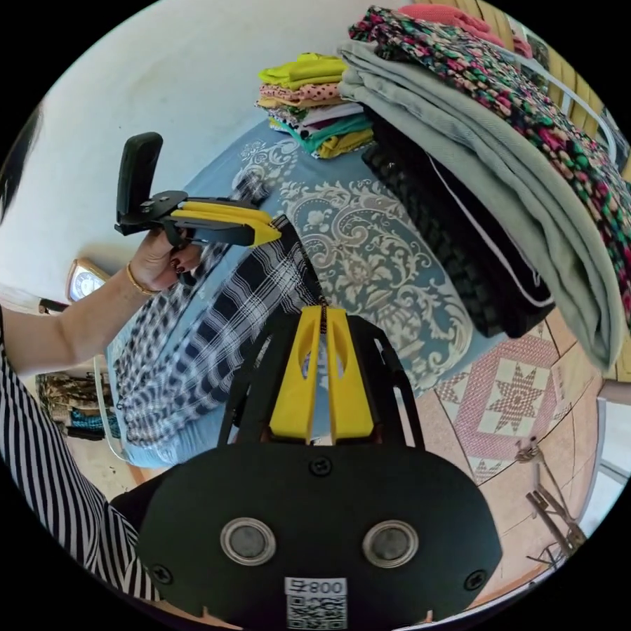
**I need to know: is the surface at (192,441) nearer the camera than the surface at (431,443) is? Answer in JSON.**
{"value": true}

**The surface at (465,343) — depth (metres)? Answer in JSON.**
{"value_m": 0.224}

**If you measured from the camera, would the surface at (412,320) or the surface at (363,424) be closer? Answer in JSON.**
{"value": "surface at (363,424)"}

